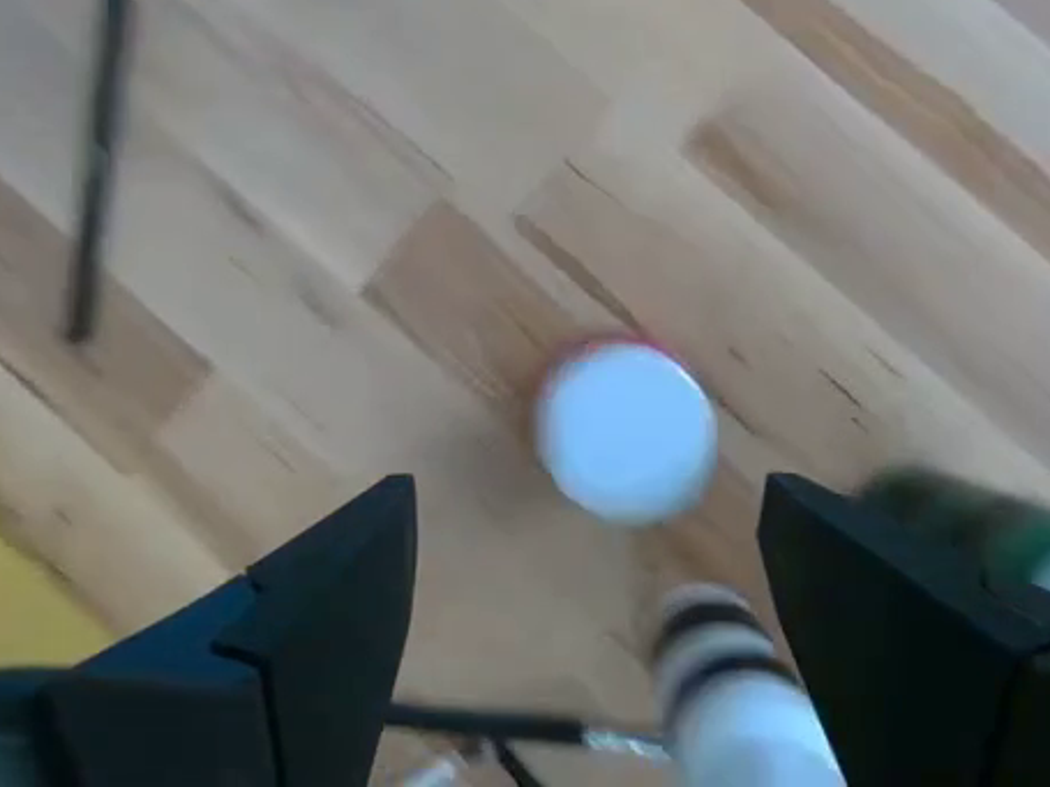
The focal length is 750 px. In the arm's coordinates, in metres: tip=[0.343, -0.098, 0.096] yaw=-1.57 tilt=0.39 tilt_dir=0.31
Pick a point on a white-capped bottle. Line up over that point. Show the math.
White-capped bottle: pixel (626, 430)
Spot straight below the gripper: (603, 491)
Offset right in the image: about 0.003 m
Offset up in the image: about 0.010 m
Image right, in the arm's axes = (cos(yaw), sin(yaw)) = (cos(-1.57), sin(-1.57)) = (0.001, -1.000)
Image up, in the arm's axes = (-sin(yaw), cos(yaw)) = (1.000, 0.001)
Move = offset right * image right + offset up * image up = 0.003 * (0.001, -1.000) + 0.010 * (1.000, 0.001) = (0.010, -0.003) m
New position = tip + move = (0.343, -0.098) + (0.010, -0.003) = (0.353, -0.101) m
Length of the move = sqrt(0.010^2 + (-0.003)^2) = 0.010 m
Already lined up (within 0.02 m)? 0.010 < 0.02, so yes
